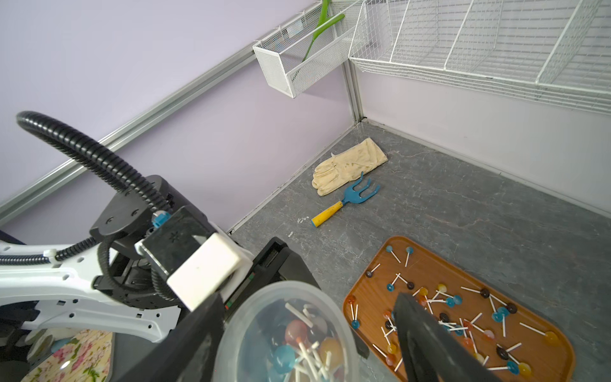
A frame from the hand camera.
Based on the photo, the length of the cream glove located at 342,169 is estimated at 24.4 cm.
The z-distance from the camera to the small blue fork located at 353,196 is 62.9 cm.
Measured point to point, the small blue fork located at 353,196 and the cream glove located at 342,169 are 11.6 cm apart.
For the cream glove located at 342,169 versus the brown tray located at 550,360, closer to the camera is the brown tray.
